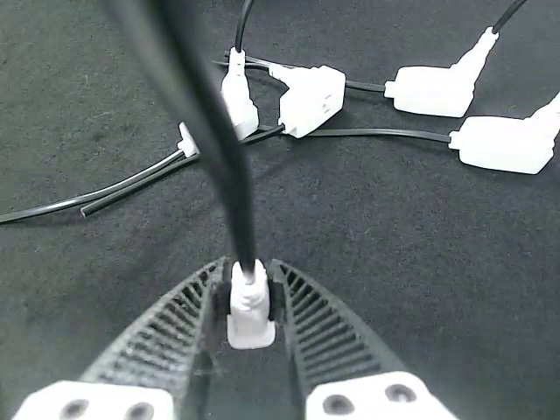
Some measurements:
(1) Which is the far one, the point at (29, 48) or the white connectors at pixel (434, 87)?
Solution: The point at (29, 48), I'd say.
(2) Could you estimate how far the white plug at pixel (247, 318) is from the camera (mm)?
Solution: I'd estimate 120 mm.
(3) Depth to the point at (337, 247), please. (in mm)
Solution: The point at (337, 247) sits about 231 mm away.
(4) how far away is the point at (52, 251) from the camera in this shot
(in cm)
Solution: 24.0 cm or so.
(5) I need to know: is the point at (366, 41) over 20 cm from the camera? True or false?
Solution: true
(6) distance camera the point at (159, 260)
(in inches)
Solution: It's roughly 9.2 in from the lens.
